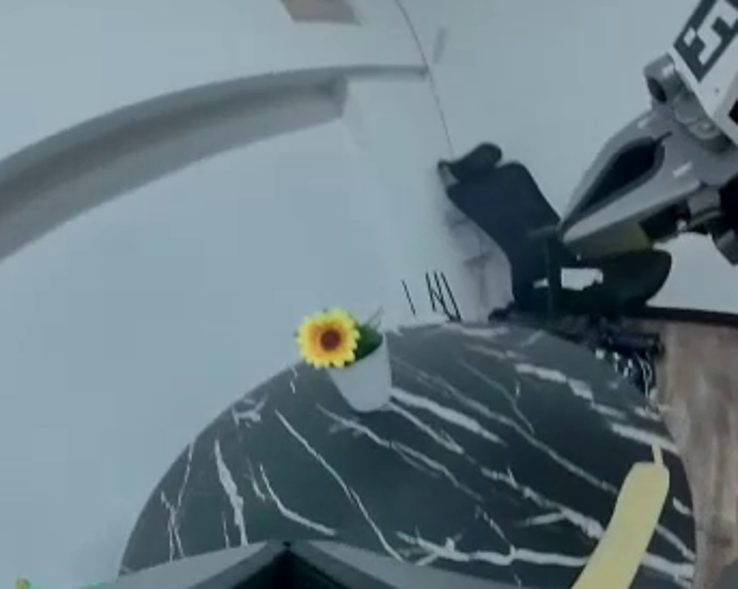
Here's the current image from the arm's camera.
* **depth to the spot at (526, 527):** 25.8 centimeters
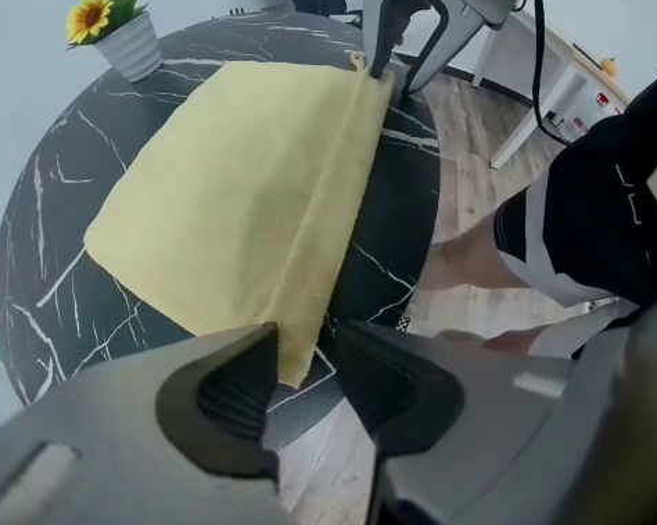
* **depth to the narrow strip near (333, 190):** 12.8 centimeters
